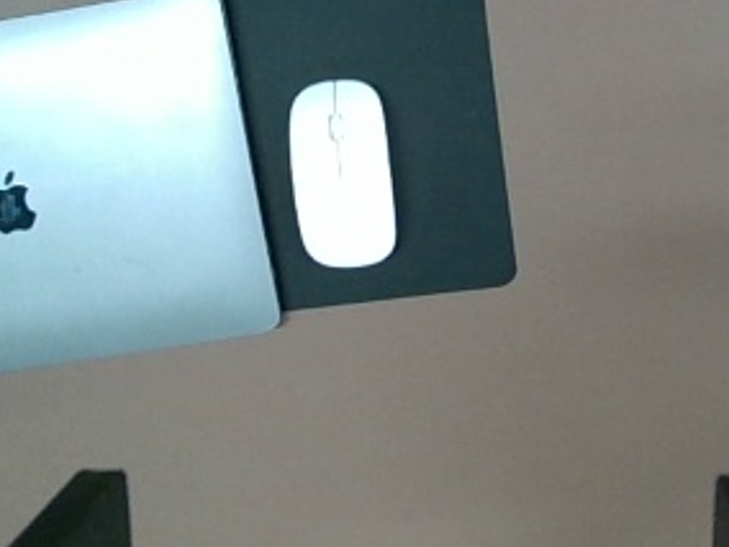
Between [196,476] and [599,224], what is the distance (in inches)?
11.78

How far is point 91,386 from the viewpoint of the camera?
2.159ft

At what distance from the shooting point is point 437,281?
2.020 ft

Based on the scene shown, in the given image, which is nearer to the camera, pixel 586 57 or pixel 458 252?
pixel 586 57

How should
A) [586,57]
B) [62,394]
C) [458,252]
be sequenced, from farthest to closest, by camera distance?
[62,394], [458,252], [586,57]

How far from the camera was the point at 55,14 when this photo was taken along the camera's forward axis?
1.958 feet

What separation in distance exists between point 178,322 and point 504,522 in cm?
24.0

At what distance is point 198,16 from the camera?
1.919ft

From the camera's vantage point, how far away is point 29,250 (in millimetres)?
633

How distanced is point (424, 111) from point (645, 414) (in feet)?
0.766

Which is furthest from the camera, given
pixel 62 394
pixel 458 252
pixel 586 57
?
pixel 62 394

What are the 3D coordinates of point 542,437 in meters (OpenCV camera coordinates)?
(0.113, 0.102, 0.631)

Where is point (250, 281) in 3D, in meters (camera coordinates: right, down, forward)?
(-0.068, 0.003, 0.622)

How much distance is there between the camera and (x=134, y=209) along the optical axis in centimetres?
61.9

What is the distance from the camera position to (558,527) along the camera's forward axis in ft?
2.111

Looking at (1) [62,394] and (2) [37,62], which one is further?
(1) [62,394]

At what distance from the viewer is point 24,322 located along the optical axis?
64.6cm

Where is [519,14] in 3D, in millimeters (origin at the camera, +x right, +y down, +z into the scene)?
(92, -153, 572)

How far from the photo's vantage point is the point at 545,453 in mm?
633

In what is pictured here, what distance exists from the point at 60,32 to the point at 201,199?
0.421 feet

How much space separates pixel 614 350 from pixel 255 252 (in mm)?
228

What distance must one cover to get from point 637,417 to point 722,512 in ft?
1.618
